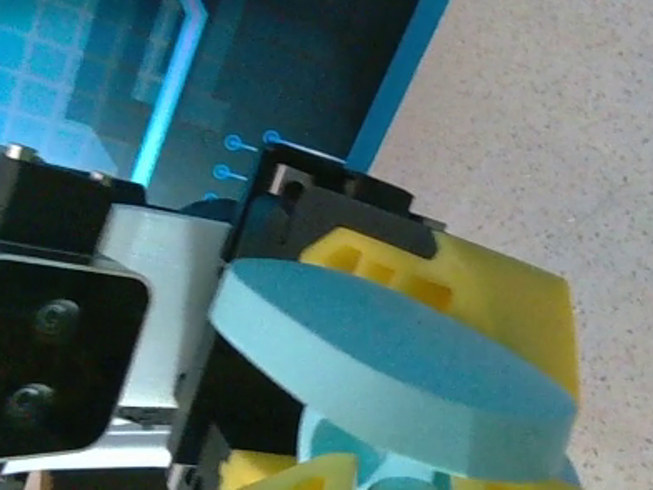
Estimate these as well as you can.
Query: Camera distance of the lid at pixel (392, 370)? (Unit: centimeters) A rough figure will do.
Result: 8 cm
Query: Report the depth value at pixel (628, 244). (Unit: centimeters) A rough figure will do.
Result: 40 cm
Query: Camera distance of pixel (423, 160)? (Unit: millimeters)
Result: 624 mm
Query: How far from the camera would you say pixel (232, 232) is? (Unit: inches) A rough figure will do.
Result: 7 in
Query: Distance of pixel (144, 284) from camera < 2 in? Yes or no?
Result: no
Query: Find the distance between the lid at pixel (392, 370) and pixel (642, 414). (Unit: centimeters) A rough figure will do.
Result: 35 cm
